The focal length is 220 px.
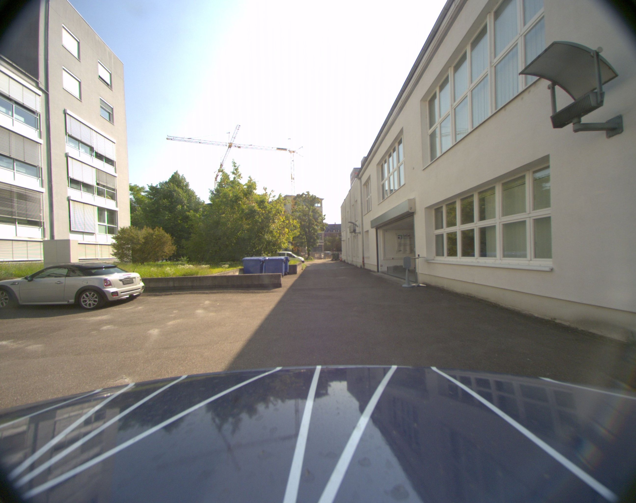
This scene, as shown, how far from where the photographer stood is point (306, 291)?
908cm

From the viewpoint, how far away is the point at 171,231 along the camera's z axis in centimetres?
2982

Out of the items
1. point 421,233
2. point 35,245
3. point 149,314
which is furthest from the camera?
point 35,245

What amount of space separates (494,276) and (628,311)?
7.72 ft

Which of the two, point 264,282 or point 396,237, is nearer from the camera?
point 264,282

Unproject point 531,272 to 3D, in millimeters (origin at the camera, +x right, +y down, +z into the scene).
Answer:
(4557, 389, 4789)

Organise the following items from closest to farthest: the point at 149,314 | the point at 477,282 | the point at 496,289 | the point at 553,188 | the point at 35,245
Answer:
the point at 553,188
the point at 496,289
the point at 477,282
the point at 149,314
the point at 35,245

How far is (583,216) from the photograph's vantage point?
3598 mm

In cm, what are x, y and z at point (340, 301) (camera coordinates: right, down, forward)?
(70, 155, 731)

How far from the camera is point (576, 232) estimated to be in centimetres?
369

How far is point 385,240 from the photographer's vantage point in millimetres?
16028

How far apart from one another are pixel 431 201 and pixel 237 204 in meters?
14.3

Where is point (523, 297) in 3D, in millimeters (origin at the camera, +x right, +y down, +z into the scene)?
(4297, 916, 4698)

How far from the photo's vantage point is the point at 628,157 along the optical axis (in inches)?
121

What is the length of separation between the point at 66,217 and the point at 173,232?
14439mm

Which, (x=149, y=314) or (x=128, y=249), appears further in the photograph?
(x=128, y=249)

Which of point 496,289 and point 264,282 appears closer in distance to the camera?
point 496,289

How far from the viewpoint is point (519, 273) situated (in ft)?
16.6

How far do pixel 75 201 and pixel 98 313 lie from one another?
1538 cm

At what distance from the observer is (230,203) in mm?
16980

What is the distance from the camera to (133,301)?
7.98 metres

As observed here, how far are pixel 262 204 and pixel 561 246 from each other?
16751 mm

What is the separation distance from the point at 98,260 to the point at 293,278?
54.0ft
